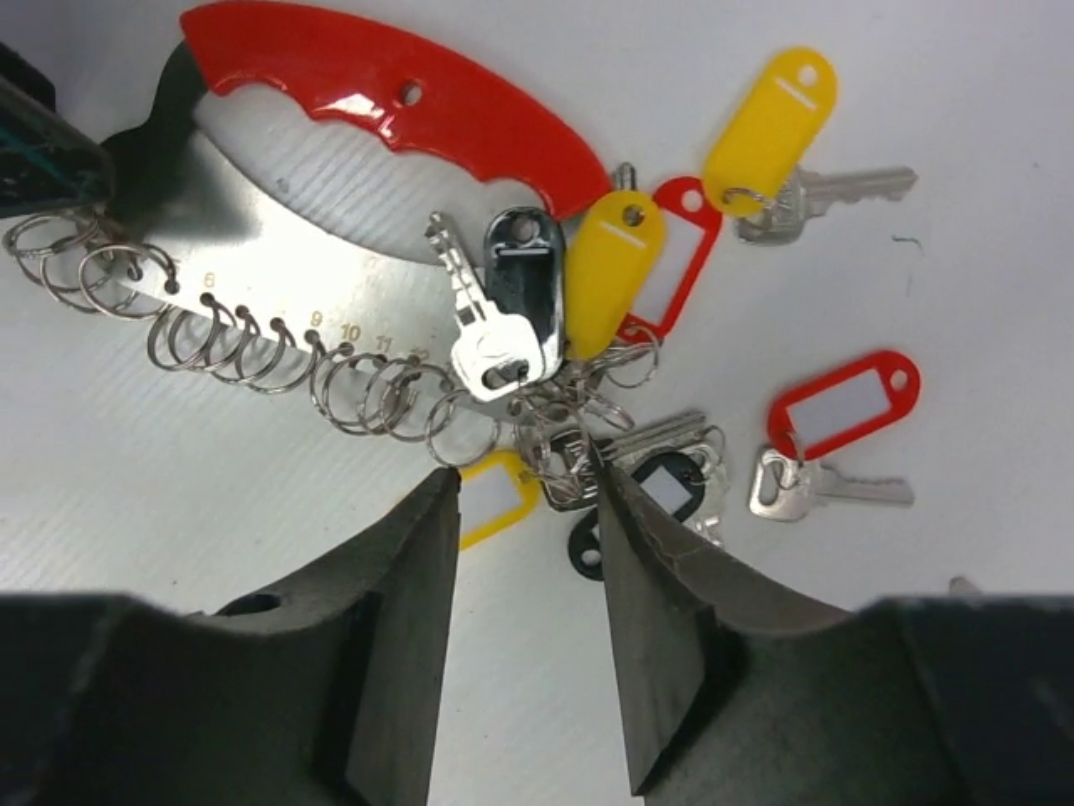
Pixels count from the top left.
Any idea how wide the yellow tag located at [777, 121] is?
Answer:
I'd say 22 millimetres.
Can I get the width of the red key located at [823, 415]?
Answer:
22 millimetres, roughly.
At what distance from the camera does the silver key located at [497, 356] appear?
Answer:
About 185 millimetres.
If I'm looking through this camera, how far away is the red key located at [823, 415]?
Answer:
The red key located at [823, 415] sits about 196 millimetres away.
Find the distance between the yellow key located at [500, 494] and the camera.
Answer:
It's about 197 millimetres away.
